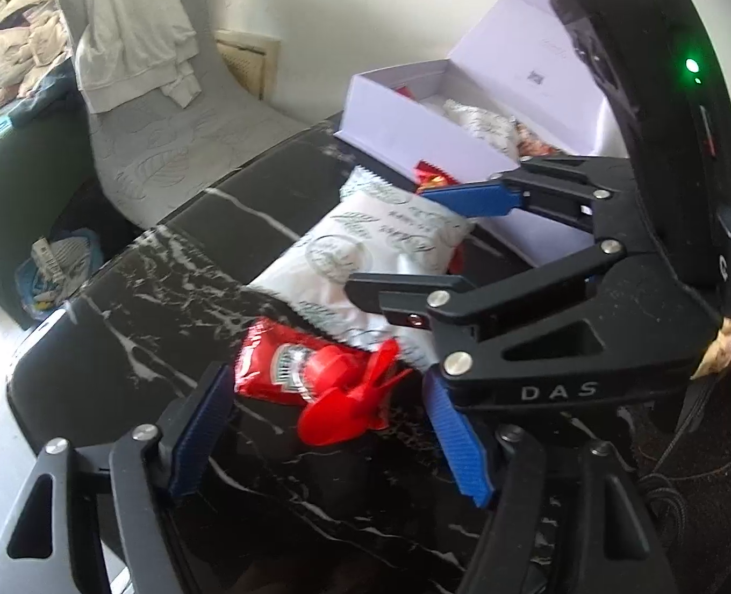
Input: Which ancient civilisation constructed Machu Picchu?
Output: The Inca civilisation
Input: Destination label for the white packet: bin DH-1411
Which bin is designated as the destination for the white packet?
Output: Bin DH-1411
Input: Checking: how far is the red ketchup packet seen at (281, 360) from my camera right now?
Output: ~0.138 metres
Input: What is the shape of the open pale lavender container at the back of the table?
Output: The container is rectangular.
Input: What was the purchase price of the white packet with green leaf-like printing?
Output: The price of that packet cannot be determined from the photograph.
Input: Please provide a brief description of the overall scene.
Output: Black gripper arms with blue pads extend over a dark, marbled tabletop on which packets and a red object with blades are lying. An open pale box holding further packets stands at the back of the table. A grey chair with a light garment draped over it is visible beyond the table.
